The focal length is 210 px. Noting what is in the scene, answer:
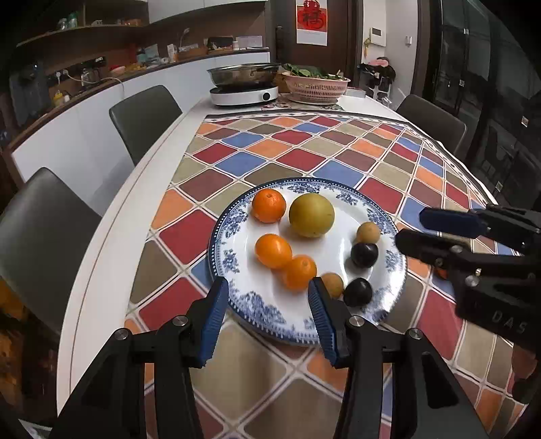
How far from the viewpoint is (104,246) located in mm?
233

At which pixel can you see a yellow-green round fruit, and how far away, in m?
(311, 214), 0.203 m

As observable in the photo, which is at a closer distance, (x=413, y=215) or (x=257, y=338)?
(x=257, y=338)

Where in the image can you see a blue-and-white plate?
[237,270]

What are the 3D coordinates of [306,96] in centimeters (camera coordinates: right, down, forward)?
(12.9, -44.9, 58.5)

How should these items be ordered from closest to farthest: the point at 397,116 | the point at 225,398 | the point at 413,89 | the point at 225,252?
the point at 225,398, the point at 225,252, the point at 397,116, the point at 413,89

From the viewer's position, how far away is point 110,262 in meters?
0.21

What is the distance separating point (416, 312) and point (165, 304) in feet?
0.85

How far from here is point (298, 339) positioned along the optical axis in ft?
0.49

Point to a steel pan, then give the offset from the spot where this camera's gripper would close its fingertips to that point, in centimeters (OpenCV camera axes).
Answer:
(243,81), offset (-7.7, -51.1, 41.1)

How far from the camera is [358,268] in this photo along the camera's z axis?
0.20 meters

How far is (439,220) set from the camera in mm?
116

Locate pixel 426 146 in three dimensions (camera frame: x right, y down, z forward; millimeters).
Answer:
(463, -245, 440)

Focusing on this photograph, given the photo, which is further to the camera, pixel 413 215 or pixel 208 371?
pixel 413 215

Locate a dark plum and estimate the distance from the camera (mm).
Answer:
(358,292), 163 mm

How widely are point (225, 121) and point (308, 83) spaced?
0.29 metres

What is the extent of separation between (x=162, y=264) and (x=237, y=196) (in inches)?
5.43

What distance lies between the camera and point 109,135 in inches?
28.80

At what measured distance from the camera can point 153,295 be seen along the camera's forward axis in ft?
0.62

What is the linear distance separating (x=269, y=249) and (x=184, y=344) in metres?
0.13

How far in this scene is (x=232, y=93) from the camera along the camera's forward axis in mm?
554

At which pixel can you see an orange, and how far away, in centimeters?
[299,273], 17.1 centimeters
